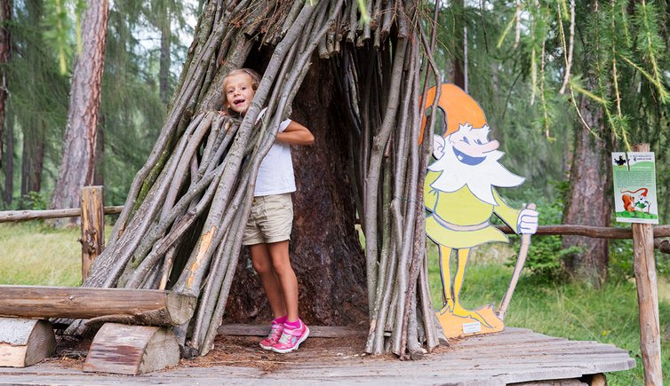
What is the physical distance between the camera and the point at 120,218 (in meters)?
3.61

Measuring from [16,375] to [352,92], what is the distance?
9.06 ft

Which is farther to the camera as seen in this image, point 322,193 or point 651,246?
point 322,193

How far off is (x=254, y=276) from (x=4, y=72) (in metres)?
6.52

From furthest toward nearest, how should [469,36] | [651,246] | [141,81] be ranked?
[141,81]
[469,36]
[651,246]

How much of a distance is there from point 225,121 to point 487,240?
5.33 feet

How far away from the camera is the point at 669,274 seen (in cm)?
761

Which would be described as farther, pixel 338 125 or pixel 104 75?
pixel 104 75

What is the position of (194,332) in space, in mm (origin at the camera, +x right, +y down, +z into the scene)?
(-659, 653, 3199)

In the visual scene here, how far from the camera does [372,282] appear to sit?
11.6 ft

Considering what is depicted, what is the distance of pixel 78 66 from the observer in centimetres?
953

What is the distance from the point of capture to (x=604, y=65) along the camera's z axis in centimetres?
297

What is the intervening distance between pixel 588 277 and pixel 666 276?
1199 millimetres

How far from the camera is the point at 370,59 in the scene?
4184 millimetres

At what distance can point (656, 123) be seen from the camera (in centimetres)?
479

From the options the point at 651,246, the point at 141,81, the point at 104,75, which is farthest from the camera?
the point at 141,81

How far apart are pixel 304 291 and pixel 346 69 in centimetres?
150

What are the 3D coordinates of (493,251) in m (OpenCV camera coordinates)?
(2.28, 0.84, 9.83)

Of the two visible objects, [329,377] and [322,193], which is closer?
[329,377]

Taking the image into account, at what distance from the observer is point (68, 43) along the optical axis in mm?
1511

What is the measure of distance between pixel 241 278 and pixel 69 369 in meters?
1.49

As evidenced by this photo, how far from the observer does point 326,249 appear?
4277 mm

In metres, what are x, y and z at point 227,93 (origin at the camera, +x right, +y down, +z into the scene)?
(-0.59, -0.55, 3.75)
